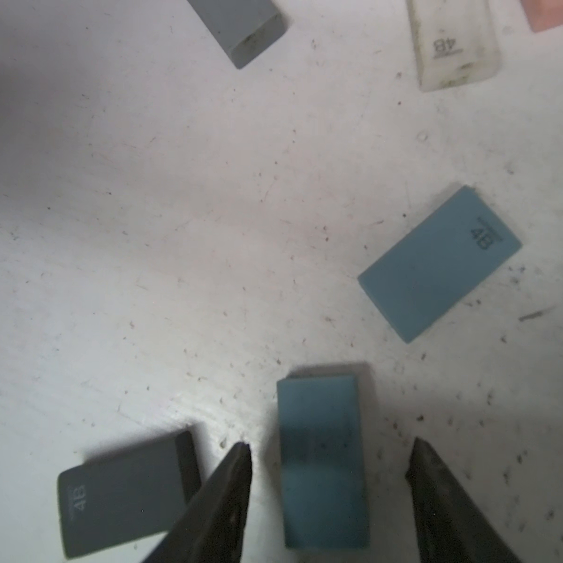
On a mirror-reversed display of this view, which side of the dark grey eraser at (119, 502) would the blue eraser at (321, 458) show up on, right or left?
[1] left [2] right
1
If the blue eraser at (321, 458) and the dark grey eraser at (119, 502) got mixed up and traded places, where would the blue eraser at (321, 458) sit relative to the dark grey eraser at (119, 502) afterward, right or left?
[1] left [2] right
1
